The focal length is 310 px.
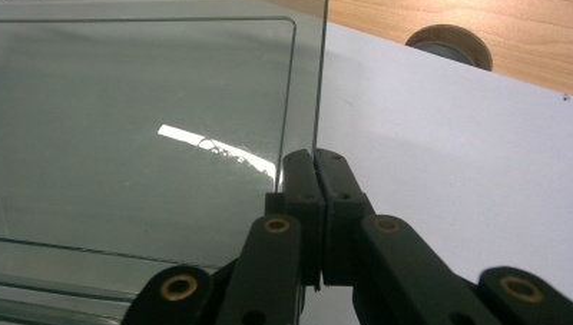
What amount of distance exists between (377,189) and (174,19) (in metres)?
0.15

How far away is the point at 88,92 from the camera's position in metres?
0.17

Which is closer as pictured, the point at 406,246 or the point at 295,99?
the point at 406,246

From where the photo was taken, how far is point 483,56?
7.16 inches

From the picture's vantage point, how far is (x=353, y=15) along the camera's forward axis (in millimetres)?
196

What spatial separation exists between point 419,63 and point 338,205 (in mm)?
115

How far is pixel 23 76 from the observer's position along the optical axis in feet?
0.58

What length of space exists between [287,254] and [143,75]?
14.9 cm

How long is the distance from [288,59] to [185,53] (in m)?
0.06

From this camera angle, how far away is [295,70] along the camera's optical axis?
0.527ft

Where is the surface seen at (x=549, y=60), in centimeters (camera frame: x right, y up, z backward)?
(14.8, 5.7, -17.6)

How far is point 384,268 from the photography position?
0.198 ft

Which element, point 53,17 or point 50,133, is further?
point 53,17

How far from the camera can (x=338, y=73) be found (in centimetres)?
16.0

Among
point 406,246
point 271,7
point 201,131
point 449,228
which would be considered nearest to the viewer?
point 406,246

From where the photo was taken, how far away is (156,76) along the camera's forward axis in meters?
0.17

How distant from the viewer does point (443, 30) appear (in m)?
0.19

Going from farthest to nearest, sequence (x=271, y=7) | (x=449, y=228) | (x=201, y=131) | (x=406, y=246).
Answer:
(x=271, y=7), (x=201, y=131), (x=449, y=228), (x=406, y=246)

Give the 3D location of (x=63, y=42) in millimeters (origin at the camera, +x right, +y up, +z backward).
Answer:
(-133, 72, -183)

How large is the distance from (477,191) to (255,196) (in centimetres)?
9.8

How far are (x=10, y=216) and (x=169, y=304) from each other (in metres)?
0.15

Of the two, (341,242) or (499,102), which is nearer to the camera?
(341,242)

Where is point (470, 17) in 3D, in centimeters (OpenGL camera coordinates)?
(11.1, 8.7, -18.8)
